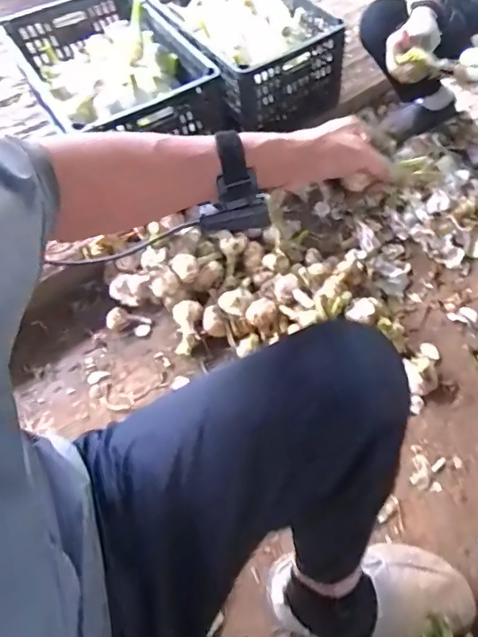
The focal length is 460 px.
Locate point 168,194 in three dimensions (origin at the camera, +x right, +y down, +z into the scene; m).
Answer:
(-0.060, -0.112, 0.401)

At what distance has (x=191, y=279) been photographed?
3.028 feet

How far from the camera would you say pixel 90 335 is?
0.993 meters

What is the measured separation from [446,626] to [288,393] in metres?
0.471

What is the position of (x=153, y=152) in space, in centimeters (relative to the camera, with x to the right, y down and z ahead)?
(-7.2, -14.3, 38.1)

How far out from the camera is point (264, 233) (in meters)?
1.024

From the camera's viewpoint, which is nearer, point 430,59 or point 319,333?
point 319,333

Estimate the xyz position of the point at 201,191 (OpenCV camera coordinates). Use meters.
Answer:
(-0.033, -0.117, 0.406)

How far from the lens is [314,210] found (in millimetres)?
1053

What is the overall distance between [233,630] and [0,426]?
0.608 meters

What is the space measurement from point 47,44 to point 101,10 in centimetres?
14.9

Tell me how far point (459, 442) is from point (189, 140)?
0.680m

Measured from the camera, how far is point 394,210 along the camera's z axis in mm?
1015

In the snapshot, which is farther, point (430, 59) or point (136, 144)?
point (430, 59)

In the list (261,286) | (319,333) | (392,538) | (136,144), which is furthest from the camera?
(261,286)

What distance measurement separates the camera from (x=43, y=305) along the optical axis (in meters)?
1.009

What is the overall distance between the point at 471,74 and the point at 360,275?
1.427ft

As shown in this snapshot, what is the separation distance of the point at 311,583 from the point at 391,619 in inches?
5.36

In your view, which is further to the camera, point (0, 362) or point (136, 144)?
point (136, 144)

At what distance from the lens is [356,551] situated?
2.025 ft

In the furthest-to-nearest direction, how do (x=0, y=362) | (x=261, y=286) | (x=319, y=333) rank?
(x=261, y=286), (x=319, y=333), (x=0, y=362)

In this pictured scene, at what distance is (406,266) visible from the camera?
94.2cm

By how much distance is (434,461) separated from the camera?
80.0cm
